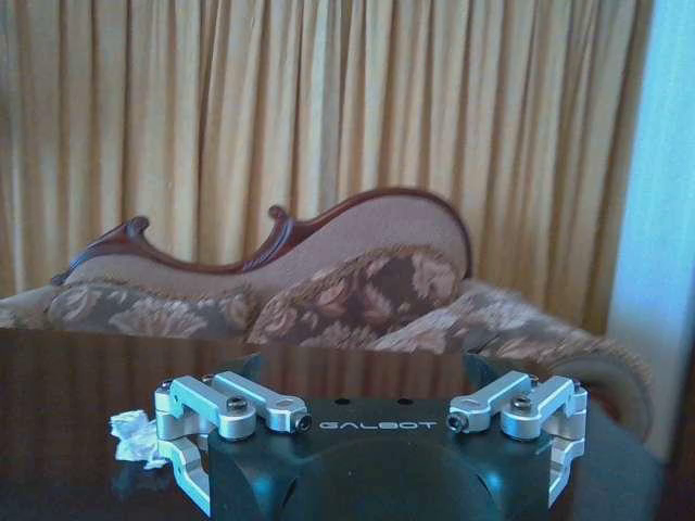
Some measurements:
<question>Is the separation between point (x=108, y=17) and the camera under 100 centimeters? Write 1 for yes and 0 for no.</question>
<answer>0</answer>
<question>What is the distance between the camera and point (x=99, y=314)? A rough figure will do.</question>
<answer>approximately 144 centimeters</answer>
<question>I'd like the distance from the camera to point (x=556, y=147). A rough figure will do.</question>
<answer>approximately 221 centimeters</answer>
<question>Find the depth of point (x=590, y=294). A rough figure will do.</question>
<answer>approximately 237 centimeters</answer>
